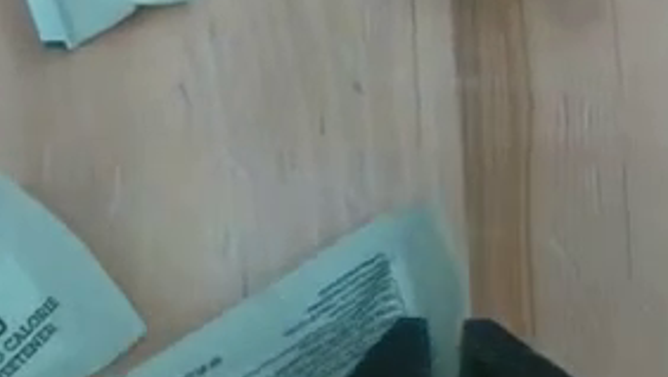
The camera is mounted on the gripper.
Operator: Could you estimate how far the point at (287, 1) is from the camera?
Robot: ~12.6 centimetres
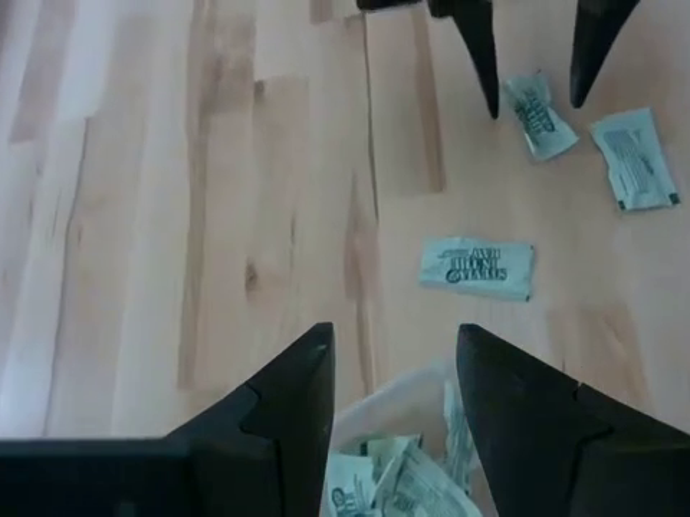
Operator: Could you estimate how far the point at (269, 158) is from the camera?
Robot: ~32.3 centimetres
